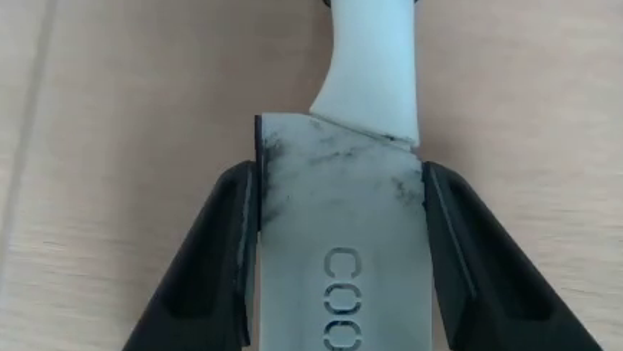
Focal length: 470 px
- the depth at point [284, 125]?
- ~0.125 m
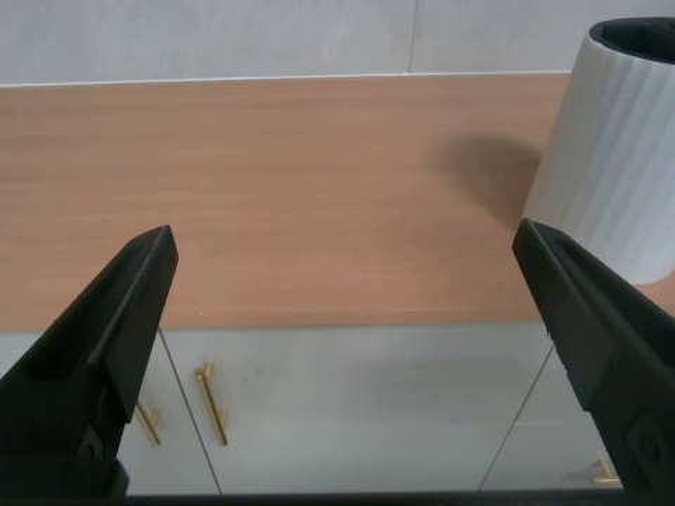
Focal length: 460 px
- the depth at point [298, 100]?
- ~0.788 m
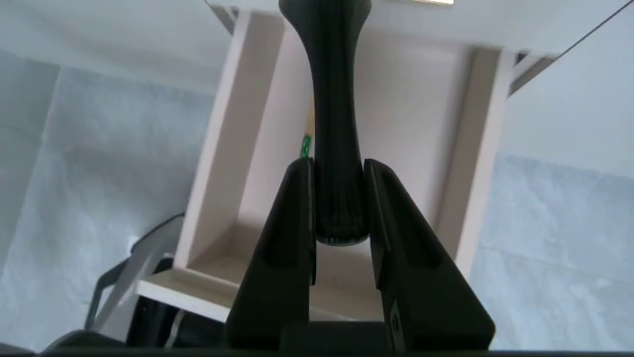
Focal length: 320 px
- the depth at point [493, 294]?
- ~0.875 m
